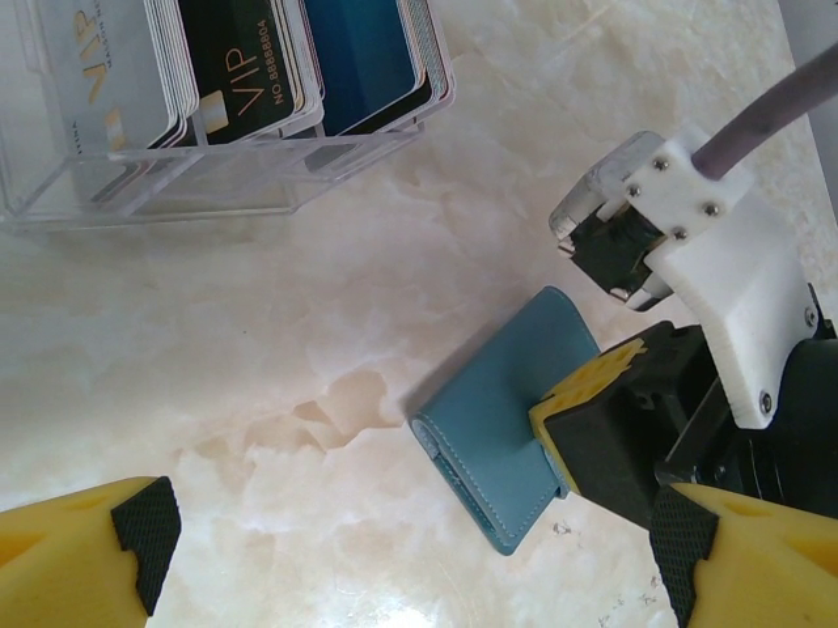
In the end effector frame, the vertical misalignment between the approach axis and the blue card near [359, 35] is 81 millimetres up.
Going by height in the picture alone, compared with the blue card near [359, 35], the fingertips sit lower.
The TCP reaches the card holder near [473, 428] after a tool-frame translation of 25 millimetres to the right, 64 millimetres down and 104 millimetres forward.
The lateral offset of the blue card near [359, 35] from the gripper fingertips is 17 millimetres to the left.
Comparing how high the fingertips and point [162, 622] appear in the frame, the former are higher.
